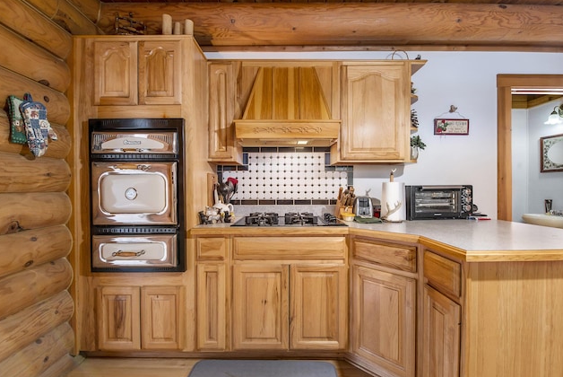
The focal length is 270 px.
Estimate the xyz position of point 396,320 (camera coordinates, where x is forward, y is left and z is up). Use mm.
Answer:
(1724, -727, -829)

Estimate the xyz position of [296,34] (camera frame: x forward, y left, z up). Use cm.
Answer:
(239, -13, 134)

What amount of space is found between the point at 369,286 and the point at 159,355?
164cm

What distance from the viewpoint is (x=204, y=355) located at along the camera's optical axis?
204 cm

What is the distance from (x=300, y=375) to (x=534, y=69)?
3.50 m

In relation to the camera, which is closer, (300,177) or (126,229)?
(126,229)

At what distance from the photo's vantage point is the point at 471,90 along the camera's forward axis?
2.68 m

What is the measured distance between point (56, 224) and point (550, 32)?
425 cm

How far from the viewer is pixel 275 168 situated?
2.66m

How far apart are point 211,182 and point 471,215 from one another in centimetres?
229

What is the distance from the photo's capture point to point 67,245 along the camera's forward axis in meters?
1.91

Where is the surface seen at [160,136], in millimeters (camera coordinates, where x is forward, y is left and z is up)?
(1936, 857, 366)

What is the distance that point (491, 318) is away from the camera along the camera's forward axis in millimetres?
1259

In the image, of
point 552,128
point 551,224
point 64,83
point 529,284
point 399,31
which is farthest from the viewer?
point 552,128

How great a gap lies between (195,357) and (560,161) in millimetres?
5036

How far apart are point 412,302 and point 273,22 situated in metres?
2.37

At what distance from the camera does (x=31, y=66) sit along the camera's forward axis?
64.7 inches

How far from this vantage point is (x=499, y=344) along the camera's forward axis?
49.8 inches

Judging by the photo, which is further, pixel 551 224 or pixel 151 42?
pixel 551 224

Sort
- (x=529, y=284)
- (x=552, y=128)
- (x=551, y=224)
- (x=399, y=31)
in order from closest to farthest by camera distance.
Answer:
1. (x=529, y=284)
2. (x=399, y=31)
3. (x=551, y=224)
4. (x=552, y=128)

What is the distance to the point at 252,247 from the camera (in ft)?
6.50

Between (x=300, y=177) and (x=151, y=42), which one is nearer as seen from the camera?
(x=151, y=42)

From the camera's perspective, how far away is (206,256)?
198 cm
